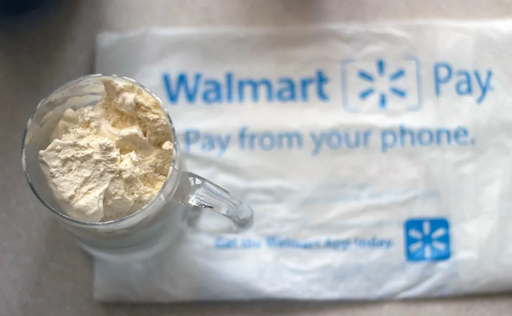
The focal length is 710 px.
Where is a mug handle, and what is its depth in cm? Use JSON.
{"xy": [212, 201], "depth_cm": 37.9}
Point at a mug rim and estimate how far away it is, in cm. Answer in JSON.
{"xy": [136, 211], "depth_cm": 34.9}
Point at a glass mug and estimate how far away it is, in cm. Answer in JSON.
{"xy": [148, 218], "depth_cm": 36.6}
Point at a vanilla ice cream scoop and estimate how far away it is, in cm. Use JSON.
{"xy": [109, 154], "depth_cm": 34.4}
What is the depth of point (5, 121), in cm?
44.7
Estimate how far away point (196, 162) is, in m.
0.432
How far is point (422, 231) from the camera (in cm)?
42.5
